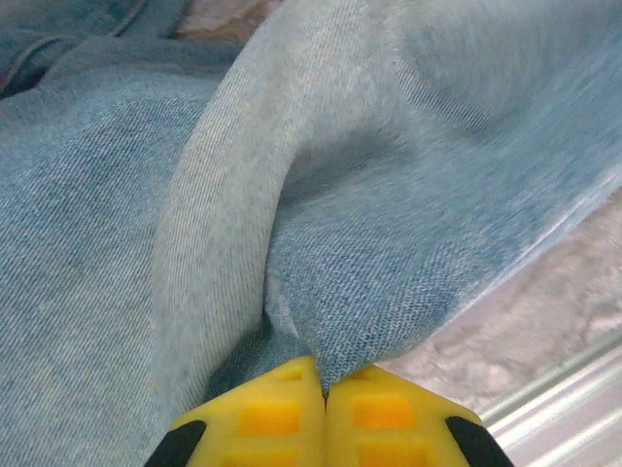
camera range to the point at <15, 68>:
7.4 inches
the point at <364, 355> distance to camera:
3.1 inches
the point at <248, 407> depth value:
2.7 inches
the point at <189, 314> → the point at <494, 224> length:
3.3 inches
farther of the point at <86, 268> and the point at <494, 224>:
The point at <86, 268>
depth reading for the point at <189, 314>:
4.2 inches
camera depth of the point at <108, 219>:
4.8 inches
